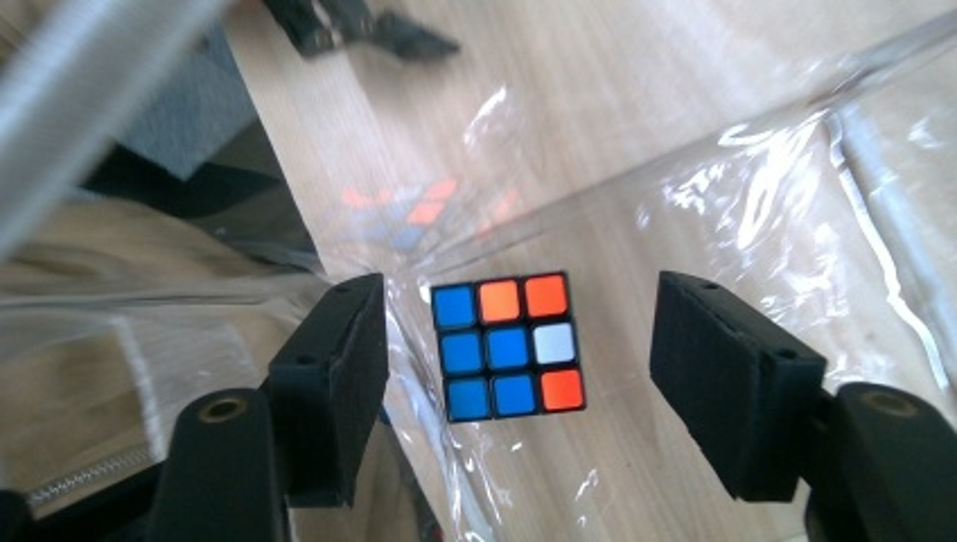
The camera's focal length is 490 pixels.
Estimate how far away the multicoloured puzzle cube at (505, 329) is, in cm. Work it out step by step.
Actual size ≈ 5.5 cm
Edges: (499, 278), (517, 417)
Size in the image = sqrt((517 - 499)^2 + (417 - 278)^2) = 140 px
Depth = focal length * actual size / size in the image = 490 * 5.5 / 140 = 19.2 cm
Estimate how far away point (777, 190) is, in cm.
23.3
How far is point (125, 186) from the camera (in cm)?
42.5
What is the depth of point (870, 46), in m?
0.226
